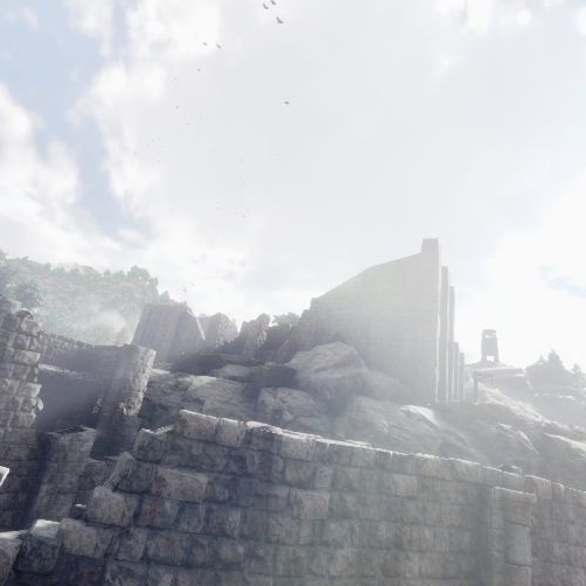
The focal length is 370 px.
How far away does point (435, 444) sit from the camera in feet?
61.4

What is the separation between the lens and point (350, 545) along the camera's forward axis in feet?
22.3

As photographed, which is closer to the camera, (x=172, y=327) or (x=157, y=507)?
(x=157, y=507)

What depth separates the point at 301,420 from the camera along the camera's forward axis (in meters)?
19.6

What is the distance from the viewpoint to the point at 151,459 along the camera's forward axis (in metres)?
5.73

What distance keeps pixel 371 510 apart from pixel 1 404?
11.8 metres

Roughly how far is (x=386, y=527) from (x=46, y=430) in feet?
71.2

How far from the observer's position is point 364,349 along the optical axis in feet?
95.0

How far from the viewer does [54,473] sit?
43.0 ft

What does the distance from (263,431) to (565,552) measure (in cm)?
811

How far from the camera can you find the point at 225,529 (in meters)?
6.01

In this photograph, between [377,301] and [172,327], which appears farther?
[172,327]

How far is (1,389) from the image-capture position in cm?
1214

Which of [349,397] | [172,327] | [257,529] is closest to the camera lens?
[257,529]

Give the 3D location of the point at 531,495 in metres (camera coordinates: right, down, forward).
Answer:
(4.87, 4.12, 7.99)

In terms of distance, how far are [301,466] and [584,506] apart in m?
8.02

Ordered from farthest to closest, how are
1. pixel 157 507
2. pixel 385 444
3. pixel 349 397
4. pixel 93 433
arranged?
1. pixel 349 397
2. pixel 385 444
3. pixel 93 433
4. pixel 157 507

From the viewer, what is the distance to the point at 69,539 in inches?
204

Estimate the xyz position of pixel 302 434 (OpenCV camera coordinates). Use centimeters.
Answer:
(19, 272, 740)

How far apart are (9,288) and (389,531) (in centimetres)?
3914

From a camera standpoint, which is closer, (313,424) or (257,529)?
(257,529)

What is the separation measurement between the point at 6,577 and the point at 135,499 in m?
1.56

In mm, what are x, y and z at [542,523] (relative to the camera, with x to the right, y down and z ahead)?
(5685, 5247, 8975)
